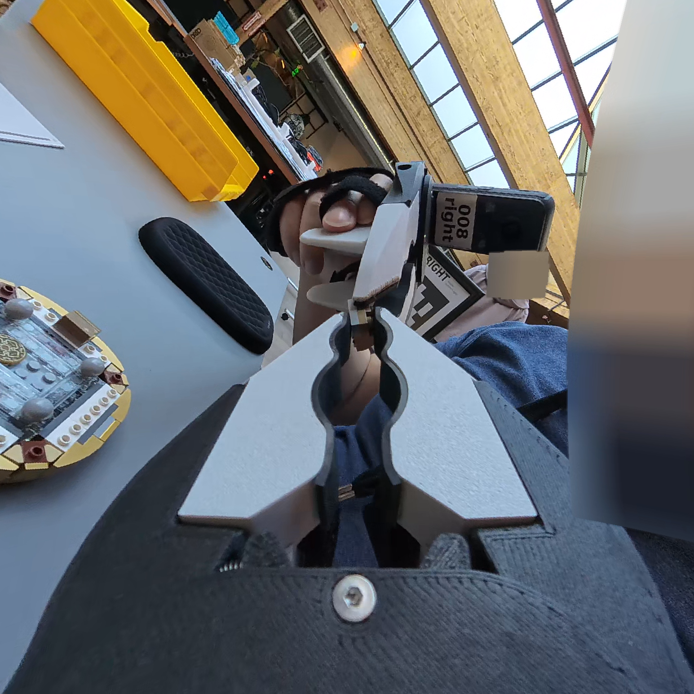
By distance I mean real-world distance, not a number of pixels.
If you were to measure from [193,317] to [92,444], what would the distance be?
0.21 metres

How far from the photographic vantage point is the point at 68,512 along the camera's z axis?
0.17 meters

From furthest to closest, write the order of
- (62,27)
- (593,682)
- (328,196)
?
(62,27) → (328,196) → (593,682)

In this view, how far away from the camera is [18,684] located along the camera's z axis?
4.8 centimetres

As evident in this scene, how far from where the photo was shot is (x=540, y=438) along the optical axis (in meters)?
0.08

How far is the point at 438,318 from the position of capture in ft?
2.81

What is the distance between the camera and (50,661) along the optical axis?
0.164 ft

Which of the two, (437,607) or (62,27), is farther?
(62,27)

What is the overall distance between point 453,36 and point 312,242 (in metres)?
4.83

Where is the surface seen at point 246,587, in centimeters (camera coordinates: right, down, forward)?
(-1.4, 3.4, 5.2)

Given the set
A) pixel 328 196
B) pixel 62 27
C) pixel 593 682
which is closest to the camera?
pixel 593 682

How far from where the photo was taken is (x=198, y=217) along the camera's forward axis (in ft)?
1.87

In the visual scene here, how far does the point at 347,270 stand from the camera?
23.2cm

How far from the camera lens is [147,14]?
304.8cm

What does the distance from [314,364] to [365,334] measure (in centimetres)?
4.7

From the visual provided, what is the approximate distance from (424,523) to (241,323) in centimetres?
36.9

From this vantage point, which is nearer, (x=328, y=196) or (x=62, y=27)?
(x=328, y=196)

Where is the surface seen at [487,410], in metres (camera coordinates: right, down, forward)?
(0.034, 0.015, 0.085)

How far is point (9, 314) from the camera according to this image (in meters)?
0.18

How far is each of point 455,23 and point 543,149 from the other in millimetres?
1656

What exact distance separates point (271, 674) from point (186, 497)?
0.04 metres

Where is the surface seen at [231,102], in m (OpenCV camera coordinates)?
(-0.491, -1.062, 1.596)

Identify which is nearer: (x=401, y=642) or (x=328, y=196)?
(x=401, y=642)
